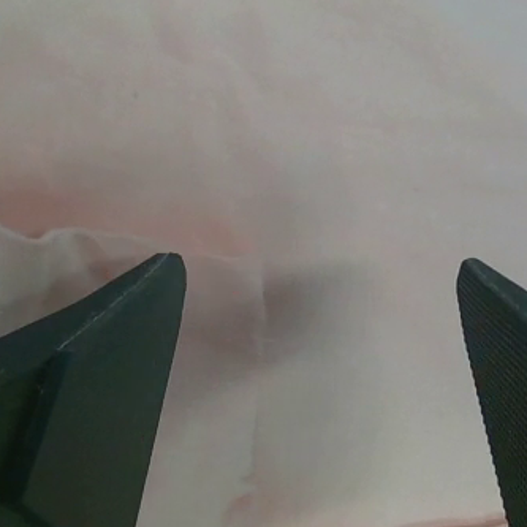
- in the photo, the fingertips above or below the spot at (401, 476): above
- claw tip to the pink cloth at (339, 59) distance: 8.2 cm
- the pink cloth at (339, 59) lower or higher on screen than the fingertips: higher
